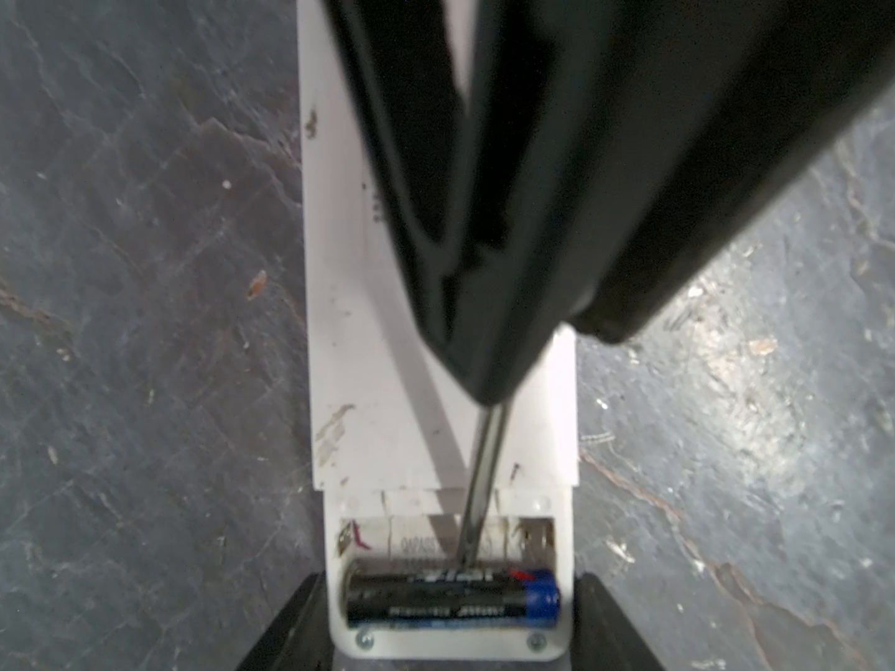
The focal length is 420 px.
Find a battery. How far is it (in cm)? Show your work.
Position in the image: (473, 597)
Endpoints: (345, 599), (559, 597)
Size in the image = √((559 - 345)² + (599 - 597)²) = 214 px
Real size ≈ 4.4 cm
Depth = focal length × real size / size in the image = 420 × 4.4 / 214 = 8.6 cm
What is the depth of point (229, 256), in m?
0.104
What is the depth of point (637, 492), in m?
0.098
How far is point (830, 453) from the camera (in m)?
0.096
